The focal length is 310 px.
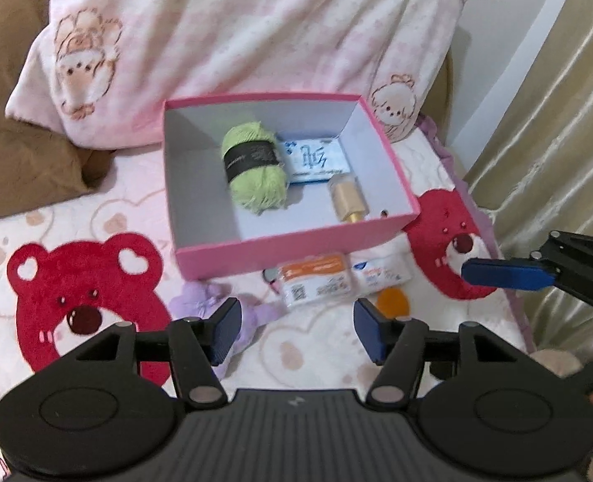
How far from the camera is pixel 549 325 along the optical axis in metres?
0.587

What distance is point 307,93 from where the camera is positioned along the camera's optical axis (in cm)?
38.6

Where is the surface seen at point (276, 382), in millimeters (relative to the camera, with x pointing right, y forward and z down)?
(-22, 327, 161)

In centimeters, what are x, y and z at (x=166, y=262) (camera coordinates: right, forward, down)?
(-16.0, 36.0, 2.6)

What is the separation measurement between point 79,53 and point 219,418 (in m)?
0.390

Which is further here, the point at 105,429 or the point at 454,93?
the point at 454,93

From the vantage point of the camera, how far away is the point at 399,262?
0.414m

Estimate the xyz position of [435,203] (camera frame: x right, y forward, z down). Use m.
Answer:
(0.234, 0.486, -0.062)

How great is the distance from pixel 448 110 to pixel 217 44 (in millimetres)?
693

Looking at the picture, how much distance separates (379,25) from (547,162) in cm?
56.5

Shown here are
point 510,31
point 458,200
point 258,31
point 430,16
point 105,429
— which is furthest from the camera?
point 510,31

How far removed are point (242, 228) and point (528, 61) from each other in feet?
3.093

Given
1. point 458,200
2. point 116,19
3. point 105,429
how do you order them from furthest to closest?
point 458,200, point 116,19, point 105,429

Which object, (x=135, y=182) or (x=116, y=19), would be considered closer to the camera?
(x=116, y=19)

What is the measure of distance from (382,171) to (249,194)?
18.0 cm

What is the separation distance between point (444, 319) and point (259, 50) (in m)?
0.446

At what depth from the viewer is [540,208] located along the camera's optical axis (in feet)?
2.014

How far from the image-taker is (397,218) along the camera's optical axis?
34.0cm

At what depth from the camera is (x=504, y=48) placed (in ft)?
2.063

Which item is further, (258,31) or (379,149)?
(379,149)

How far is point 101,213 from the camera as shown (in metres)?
0.357

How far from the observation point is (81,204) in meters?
0.353

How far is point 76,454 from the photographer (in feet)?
0.117
